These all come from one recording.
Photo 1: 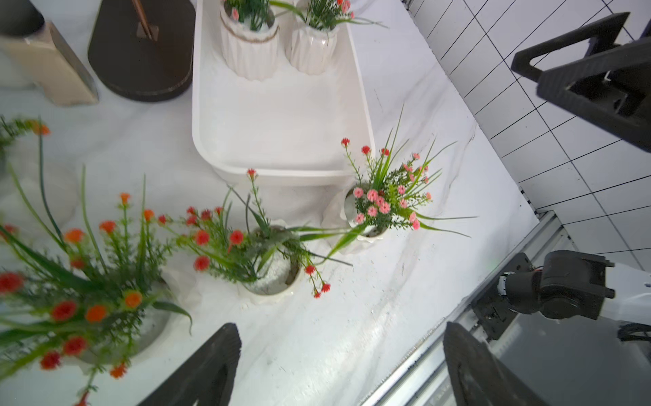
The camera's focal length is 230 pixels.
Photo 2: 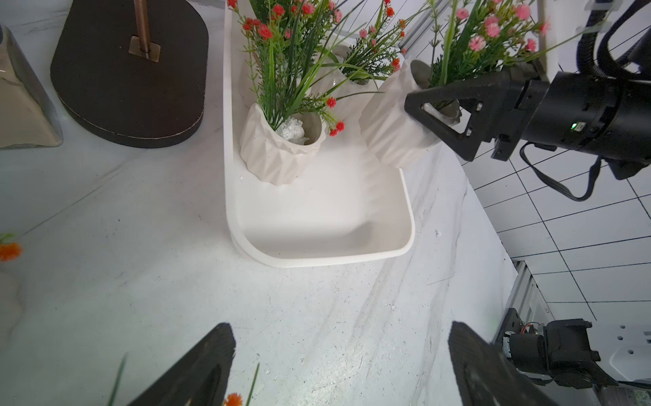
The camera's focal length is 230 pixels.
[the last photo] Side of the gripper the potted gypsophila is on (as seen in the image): right
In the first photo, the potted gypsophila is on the left.
